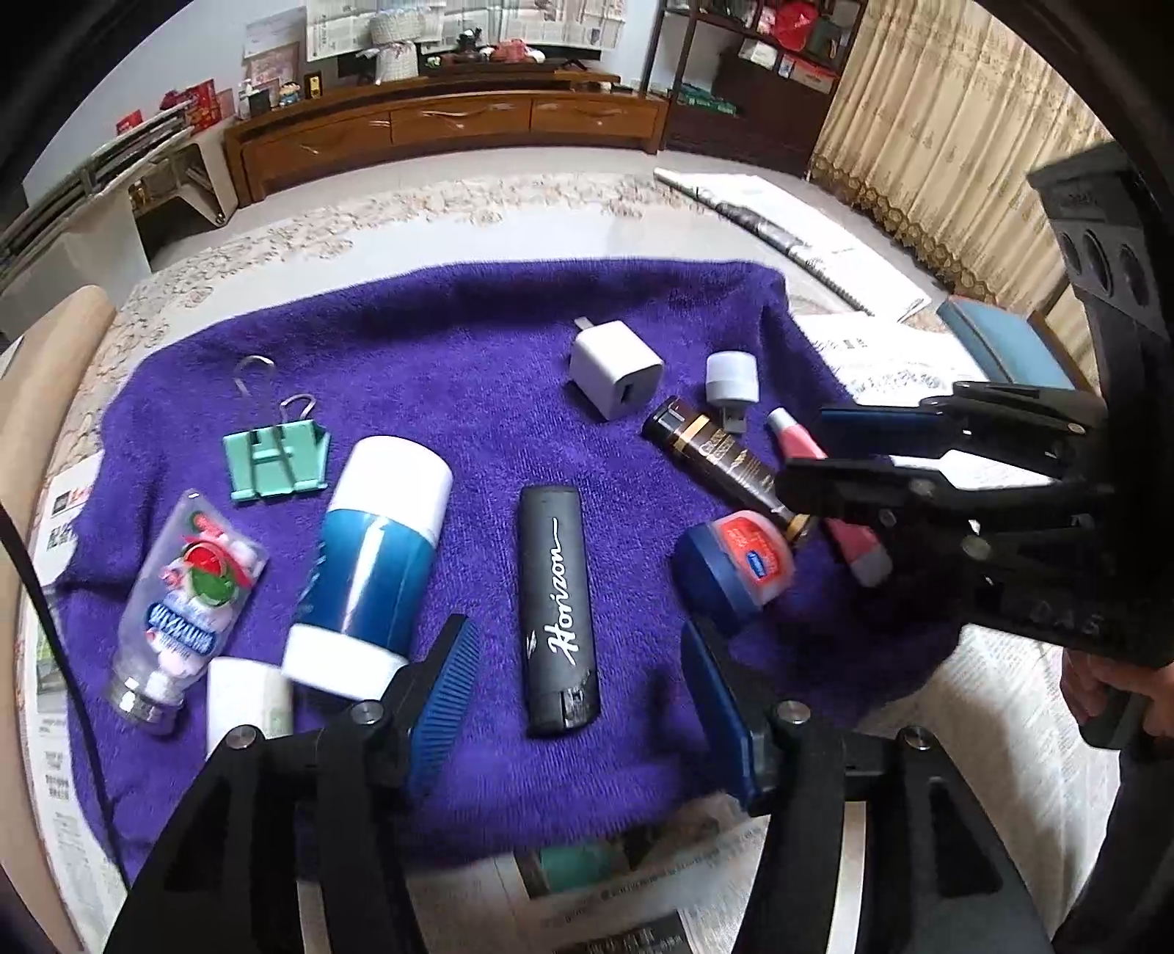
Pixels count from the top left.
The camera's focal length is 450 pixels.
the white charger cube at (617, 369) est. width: 4.0cm.
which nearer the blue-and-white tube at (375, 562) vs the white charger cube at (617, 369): The blue-and-white tube.
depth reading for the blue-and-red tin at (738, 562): 13.5cm.
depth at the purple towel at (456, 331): 18.9cm.
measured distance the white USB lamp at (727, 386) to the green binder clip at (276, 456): 17.8cm.
